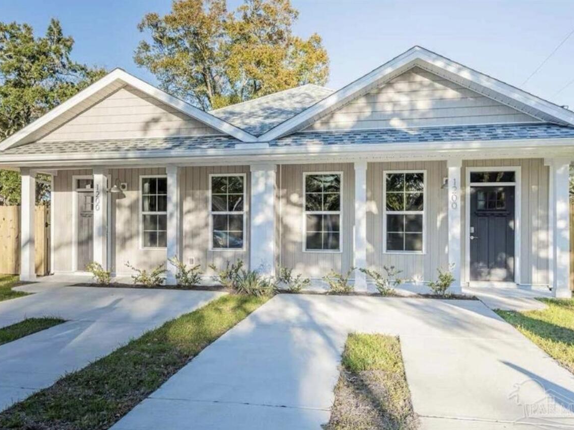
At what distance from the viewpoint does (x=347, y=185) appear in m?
9.19

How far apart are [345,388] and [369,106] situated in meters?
6.43

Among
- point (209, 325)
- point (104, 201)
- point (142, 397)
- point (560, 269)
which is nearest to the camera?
point (142, 397)

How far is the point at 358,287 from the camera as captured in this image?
26.6ft

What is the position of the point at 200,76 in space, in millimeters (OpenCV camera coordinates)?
(-5478, -8736, 25929)

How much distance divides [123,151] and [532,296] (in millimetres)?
8336

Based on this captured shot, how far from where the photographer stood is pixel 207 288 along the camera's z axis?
27.8 feet

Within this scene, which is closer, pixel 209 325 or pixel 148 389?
pixel 148 389

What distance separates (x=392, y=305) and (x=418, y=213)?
8.71ft

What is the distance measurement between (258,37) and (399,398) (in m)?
24.3

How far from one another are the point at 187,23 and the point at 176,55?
6.55 feet

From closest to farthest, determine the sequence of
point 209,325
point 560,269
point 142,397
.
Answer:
point 142,397 < point 209,325 < point 560,269

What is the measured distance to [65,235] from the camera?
1014cm

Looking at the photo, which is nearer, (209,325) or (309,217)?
(209,325)

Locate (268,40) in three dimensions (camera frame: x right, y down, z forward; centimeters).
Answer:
(-110, -1024, 2427)

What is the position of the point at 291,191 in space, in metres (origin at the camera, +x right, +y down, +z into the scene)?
(0.09, -0.53, 9.40)

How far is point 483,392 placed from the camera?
11.4 ft

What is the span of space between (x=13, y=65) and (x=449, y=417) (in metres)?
24.6

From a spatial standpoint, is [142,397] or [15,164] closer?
[142,397]

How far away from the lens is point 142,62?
26.1m

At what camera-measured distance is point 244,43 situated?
24.2 metres

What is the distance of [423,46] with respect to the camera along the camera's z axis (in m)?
8.10

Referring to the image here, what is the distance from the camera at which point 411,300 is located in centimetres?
742
